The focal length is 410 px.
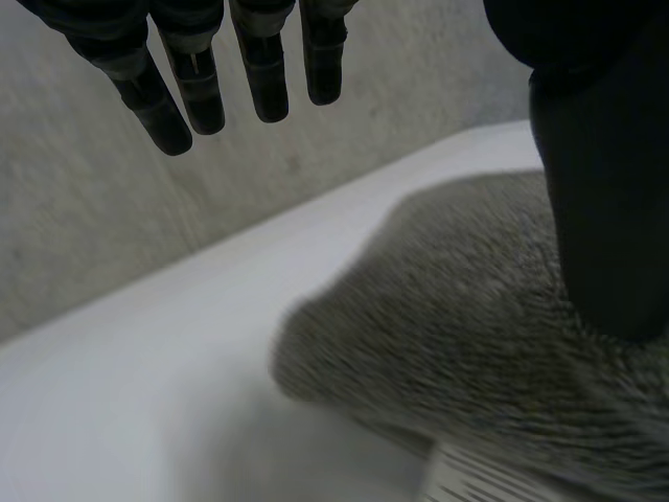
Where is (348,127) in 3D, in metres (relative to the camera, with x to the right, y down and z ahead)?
(0.023, -0.224, 0.722)

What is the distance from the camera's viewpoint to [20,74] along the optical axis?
48.8 cm

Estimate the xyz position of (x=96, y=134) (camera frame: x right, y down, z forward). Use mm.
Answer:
(-317, -159, 540)

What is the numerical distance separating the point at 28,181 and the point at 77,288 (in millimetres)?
151

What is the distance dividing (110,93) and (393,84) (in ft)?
1.543

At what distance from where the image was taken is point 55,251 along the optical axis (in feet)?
1.790

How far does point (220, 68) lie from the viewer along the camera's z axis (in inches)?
23.51

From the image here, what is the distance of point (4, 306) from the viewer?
20.87 inches

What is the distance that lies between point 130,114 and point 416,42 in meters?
0.520

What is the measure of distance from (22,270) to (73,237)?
0.072 metres

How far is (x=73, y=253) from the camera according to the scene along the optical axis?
556 millimetres

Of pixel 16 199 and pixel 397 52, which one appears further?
pixel 397 52

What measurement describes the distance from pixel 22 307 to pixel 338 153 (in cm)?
52.3

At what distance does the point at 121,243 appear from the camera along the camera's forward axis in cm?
58.3

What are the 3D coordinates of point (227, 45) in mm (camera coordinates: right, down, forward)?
(-158, -306, 597)

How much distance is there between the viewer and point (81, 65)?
1.693 feet

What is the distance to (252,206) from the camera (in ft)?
2.195

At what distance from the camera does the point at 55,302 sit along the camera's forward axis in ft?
1.823

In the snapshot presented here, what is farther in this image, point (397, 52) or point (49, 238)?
point (397, 52)

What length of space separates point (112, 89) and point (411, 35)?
519 mm
